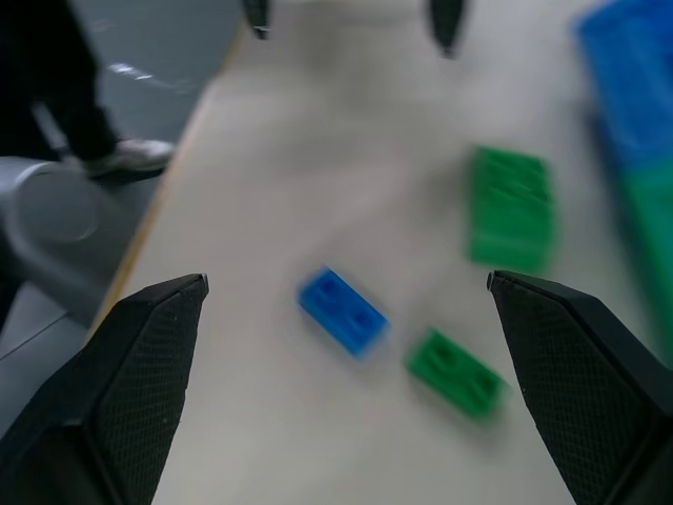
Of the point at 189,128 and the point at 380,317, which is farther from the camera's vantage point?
the point at 189,128

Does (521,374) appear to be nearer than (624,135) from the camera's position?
Yes

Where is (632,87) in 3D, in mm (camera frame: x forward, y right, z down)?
(188, 137, -74)

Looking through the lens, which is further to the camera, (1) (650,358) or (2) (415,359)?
(2) (415,359)

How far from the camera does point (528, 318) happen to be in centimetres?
8.4

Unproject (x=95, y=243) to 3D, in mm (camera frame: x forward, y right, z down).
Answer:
(324, -184, -5)

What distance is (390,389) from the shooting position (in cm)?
14.6

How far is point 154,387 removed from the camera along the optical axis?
0.070m

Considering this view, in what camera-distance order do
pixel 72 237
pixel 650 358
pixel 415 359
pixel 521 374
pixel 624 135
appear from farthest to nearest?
pixel 72 237 → pixel 624 135 → pixel 415 359 → pixel 521 374 → pixel 650 358

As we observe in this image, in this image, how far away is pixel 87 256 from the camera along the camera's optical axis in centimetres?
31.9

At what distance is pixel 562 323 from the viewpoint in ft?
0.238

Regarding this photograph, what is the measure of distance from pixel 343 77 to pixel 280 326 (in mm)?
149

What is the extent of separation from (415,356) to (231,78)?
0.566ft

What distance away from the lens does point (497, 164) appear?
0.609 feet

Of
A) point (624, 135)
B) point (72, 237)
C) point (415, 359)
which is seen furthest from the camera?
point (72, 237)

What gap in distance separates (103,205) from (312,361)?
26.7 cm

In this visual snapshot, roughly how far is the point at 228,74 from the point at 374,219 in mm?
118

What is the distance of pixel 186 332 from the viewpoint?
0.087m

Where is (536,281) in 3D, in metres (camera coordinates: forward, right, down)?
(0.088, 0.044, 0.007)

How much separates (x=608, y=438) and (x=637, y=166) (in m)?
0.148

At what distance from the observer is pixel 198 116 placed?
0.207 metres

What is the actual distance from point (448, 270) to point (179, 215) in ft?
0.379

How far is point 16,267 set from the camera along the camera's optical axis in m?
0.299
